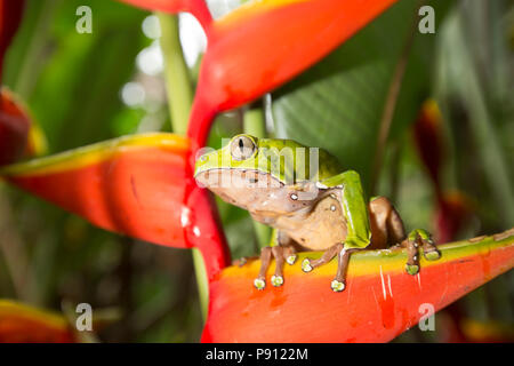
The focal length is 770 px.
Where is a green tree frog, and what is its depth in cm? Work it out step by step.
Location: (306, 205)
Edge pixels: (199, 157), (432, 260)
Size in pixels = √((432 - 199)² + (260 - 157)²) = 255 px
Physical size ≈ 11.0 cm
Distance from the camera = focal length · physical size / size in pixels = 770 · 11.0 / 255 = 33.2 cm
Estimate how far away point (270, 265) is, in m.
0.320
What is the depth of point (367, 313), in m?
0.302
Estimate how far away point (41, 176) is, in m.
0.350
